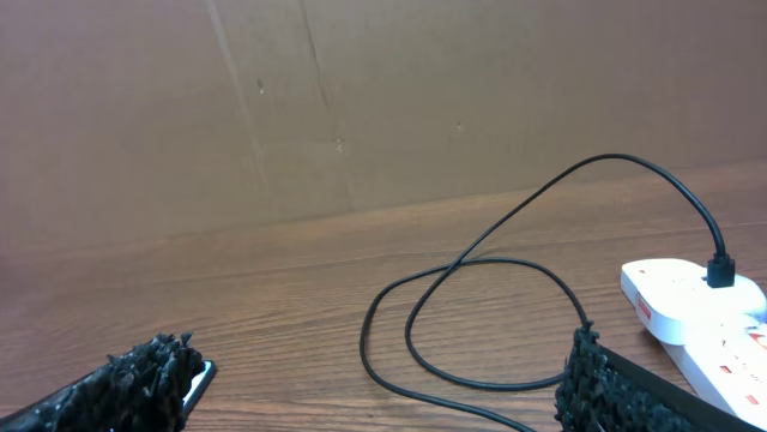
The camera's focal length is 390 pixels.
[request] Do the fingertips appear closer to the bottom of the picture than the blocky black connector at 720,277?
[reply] yes
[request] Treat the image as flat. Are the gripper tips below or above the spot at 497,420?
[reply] above
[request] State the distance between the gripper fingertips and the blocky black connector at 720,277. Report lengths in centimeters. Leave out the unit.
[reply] 28.2
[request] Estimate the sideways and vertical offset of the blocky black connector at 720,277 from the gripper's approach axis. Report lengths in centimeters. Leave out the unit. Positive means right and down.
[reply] 22.8, 7.5
